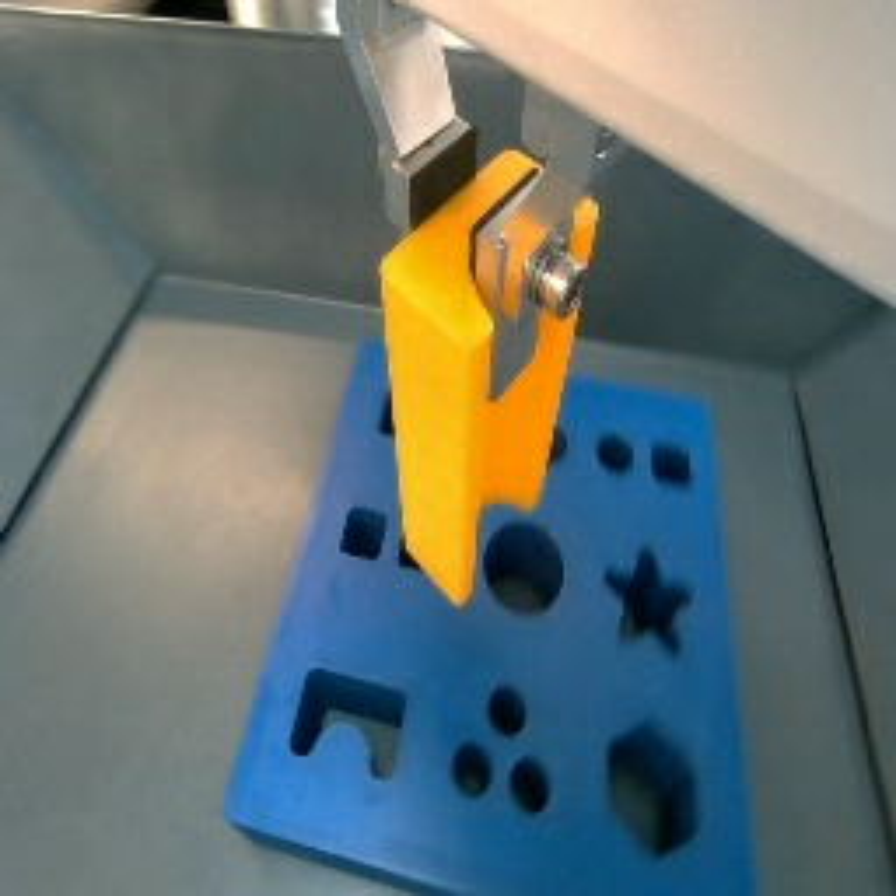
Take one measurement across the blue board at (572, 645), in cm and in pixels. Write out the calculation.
Real size ≈ 22.4 cm
Edge pixels: (289, 598), (731, 672)
Apparent size = √((731 − 289)² + (672 − 598)²) = 448 px
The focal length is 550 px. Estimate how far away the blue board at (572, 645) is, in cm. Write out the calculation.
Depth = focal length × real size / apparent size = 550 × 22.4 / 448 = 27.5 cm
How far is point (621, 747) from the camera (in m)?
0.263
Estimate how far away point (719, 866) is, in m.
0.228
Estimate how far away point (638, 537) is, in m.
0.301
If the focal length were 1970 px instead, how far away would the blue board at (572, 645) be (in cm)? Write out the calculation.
Depth = focal length × real size / apparent size = 1970 × 22.4 / 448 = 98.5 cm
